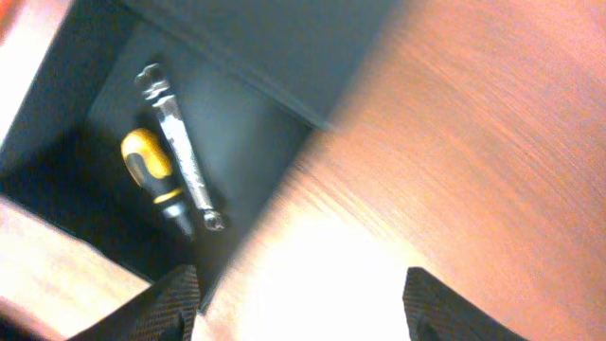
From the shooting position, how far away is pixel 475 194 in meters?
0.32

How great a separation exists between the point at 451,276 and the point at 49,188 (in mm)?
405

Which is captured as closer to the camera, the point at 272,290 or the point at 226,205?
the point at 226,205

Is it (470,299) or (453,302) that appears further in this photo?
(470,299)

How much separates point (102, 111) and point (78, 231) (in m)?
0.12

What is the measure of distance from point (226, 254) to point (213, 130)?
13.0 cm

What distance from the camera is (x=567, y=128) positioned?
311mm

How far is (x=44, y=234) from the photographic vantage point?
320 mm

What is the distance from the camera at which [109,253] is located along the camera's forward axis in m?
0.24

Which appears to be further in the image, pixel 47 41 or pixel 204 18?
pixel 47 41

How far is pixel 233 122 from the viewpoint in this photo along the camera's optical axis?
30.1 cm

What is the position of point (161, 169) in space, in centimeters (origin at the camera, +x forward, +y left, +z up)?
(28.6, 12.9, 0.0)

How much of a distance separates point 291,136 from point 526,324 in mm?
346

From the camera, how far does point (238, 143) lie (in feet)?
1.00

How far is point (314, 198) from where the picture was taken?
31.8cm

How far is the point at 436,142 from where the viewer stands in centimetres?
31.0

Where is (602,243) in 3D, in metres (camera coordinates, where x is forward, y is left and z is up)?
(0.335, -0.332, -0.082)

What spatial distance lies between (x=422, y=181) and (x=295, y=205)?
5.26 inches

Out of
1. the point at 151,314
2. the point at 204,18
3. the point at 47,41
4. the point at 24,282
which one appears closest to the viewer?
the point at 151,314

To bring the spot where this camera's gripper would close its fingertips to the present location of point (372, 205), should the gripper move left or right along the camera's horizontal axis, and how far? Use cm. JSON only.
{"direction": "right", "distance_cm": 7.6}

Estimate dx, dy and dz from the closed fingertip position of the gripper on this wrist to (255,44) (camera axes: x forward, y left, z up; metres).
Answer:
(0.123, 0.032, 0.124)

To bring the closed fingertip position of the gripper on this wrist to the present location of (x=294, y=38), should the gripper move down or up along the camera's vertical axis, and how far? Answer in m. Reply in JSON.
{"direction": "up", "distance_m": 0.131}

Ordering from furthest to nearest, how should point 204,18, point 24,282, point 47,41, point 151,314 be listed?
point 24,282 → point 47,41 → point 204,18 → point 151,314

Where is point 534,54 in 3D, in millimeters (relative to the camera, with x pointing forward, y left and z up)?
(297, -229, 112)

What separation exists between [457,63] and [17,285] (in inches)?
20.22

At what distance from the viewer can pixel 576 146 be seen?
12.37 inches

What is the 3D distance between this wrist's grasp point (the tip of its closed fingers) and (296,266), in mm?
247
